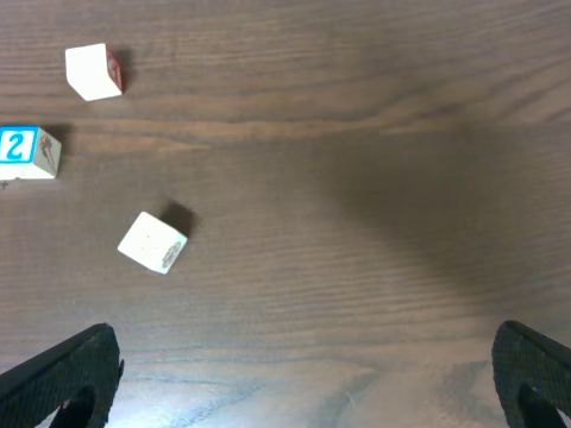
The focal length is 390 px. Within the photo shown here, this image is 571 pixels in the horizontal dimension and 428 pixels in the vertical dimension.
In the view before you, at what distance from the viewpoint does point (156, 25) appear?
13.48 inches

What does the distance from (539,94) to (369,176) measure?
169 mm

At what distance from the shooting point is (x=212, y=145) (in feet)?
1.02

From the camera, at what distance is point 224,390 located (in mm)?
266

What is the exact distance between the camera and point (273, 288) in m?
0.28

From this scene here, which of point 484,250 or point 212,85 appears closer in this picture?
point 484,250

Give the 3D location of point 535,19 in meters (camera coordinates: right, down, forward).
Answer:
(0.228, -0.177, 0.339)

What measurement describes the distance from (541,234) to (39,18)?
0.46 metres

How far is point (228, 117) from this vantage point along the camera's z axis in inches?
12.53

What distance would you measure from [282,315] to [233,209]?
0.09m

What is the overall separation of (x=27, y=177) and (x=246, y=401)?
0.24 meters

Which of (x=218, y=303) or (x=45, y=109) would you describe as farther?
(x=45, y=109)

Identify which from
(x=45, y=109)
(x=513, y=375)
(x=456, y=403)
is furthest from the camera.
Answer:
(x=45, y=109)

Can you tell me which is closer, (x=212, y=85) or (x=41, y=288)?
(x=41, y=288)

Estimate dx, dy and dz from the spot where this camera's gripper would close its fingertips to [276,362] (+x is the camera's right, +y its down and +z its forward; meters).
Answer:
(-0.009, 0.069, 0.175)

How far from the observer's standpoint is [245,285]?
0.28 m

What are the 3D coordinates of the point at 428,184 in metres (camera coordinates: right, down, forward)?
(0.113, -0.023, 0.300)

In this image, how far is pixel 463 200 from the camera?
0.30 m

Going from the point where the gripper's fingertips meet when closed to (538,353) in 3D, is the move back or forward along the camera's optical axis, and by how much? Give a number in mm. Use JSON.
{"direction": "back", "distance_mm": 22}

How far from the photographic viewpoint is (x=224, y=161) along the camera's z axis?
30.8 cm

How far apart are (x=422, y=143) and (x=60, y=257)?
0.29 metres

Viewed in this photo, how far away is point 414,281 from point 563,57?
9.65 inches

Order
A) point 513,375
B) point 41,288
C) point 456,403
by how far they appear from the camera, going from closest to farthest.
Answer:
1. point 513,375
2. point 456,403
3. point 41,288

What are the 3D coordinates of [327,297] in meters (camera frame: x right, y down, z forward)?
(0.031, 0.061, 0.280)

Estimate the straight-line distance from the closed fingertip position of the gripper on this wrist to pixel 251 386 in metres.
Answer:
0.19

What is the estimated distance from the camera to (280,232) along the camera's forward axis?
0.29 meters

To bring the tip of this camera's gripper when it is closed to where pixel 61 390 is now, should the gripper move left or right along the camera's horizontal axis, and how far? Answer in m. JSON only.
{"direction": "left", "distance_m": 0.049}
